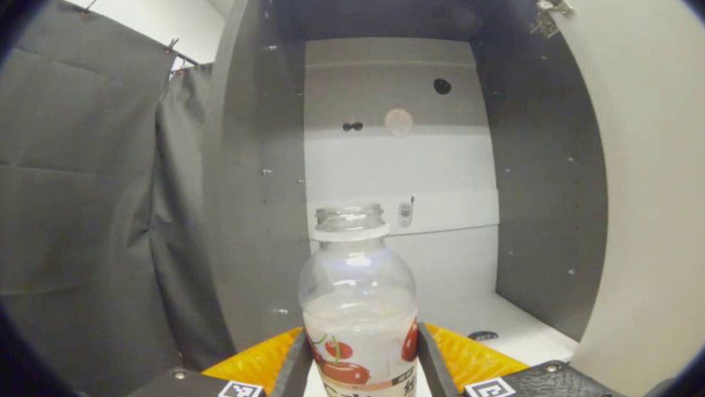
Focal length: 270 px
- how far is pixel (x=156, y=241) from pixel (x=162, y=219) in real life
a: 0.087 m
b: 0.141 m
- a
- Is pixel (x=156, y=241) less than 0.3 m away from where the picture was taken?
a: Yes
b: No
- b
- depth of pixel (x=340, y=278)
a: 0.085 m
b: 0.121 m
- b
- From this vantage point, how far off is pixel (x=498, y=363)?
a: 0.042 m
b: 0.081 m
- b
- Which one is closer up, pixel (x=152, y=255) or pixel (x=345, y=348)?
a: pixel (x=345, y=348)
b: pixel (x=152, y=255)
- a
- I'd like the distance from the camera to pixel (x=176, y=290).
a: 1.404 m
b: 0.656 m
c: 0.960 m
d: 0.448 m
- b
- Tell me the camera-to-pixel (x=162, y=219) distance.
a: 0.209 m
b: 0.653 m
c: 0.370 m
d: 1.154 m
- b
